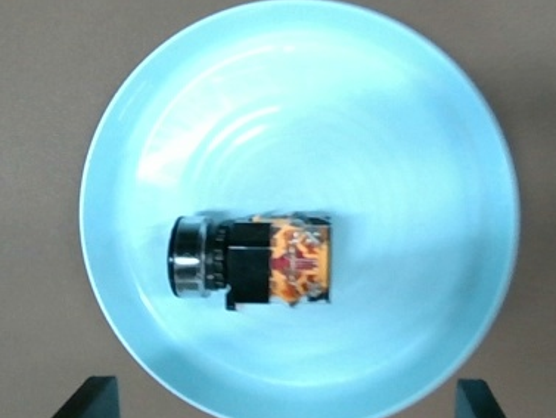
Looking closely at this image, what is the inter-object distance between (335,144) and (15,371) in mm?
187

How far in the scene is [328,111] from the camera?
24.4cm

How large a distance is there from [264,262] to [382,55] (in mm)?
98

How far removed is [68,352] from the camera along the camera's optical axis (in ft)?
0.92

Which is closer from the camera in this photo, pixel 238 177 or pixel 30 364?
pixel 238 177

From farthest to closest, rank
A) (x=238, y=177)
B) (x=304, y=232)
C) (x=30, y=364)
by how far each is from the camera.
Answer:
(x=30, y=364) > (x=238, y=177) > (x=304, y=232)

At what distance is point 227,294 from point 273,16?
115 millimetres

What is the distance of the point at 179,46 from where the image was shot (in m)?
0.24

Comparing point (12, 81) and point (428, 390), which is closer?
point (428, 390)

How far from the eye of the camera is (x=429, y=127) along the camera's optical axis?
0.24 meters

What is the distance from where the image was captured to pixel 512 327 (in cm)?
25.3

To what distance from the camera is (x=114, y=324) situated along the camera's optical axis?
9.99 inches

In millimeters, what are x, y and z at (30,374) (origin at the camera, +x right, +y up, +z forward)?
(-117, -78, 283)

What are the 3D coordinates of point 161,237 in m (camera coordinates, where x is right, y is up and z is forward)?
(-0.051, -0.012, 0.260)

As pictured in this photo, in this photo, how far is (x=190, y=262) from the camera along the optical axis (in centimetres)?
23.5

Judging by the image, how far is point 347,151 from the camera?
0.25 metres

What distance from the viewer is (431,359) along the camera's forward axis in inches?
9.75

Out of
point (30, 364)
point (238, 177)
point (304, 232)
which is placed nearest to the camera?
point (304, 232)

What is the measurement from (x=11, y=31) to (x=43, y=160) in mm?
58

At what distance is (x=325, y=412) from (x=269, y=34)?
0.17 meters

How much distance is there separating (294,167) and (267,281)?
5.1 centimetres

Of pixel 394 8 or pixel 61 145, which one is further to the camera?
pixel 61 145

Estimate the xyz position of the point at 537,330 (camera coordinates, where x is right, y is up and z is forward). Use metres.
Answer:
(0.118, -0.055, 0.252)
